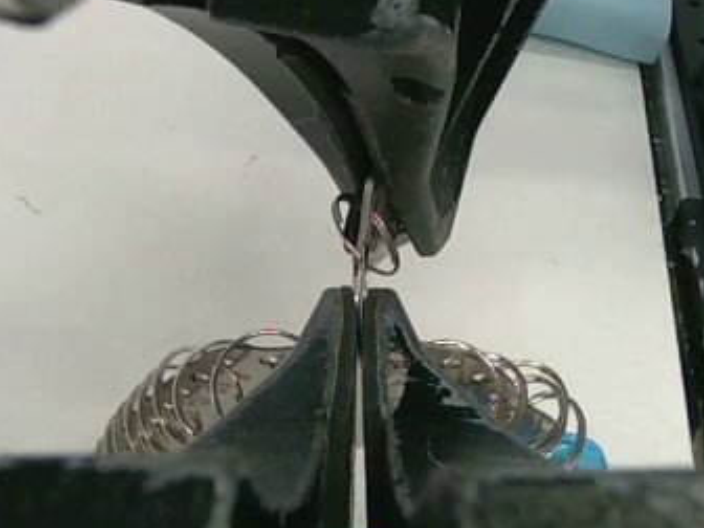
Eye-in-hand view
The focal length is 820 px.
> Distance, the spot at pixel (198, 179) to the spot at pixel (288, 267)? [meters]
0.074 metres
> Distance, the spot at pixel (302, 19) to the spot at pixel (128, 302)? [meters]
0.304 metres
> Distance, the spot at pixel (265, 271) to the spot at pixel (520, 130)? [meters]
0.161 metres
